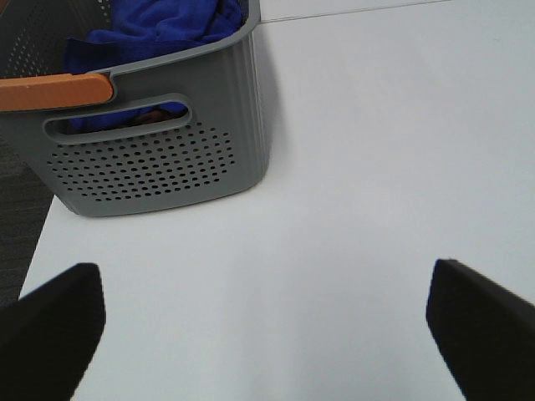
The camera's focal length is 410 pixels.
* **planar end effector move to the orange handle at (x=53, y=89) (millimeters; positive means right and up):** (-152, 28)
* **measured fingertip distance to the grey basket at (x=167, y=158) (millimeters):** 288
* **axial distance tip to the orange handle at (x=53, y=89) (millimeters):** 209
